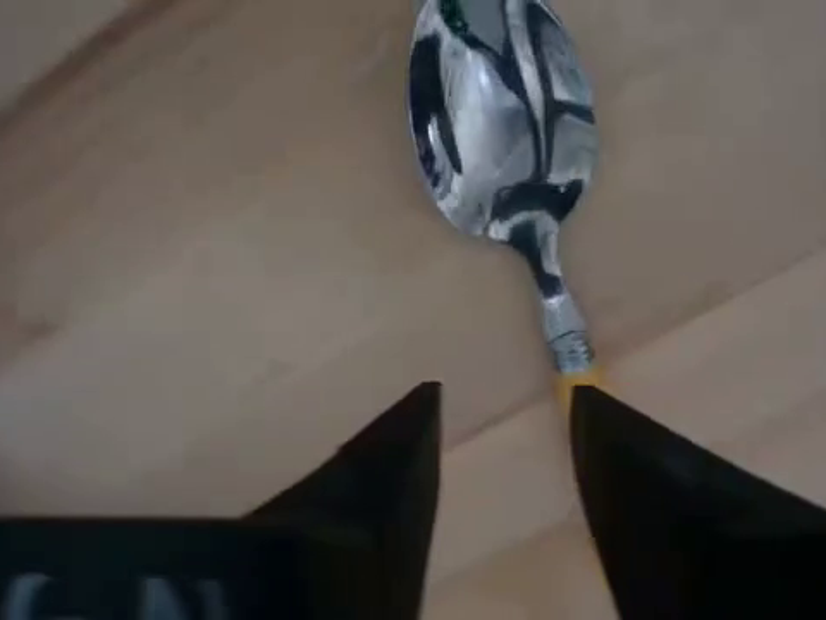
1. Tell me whether the jaws would still fall short of the spoon at x=506, y=128 once pushed 1 inch along their axis.
Yes
2. From the gripper's perspective, how far above or below its aim is the spoon at x=506, y=128?
Up 2.0 inches
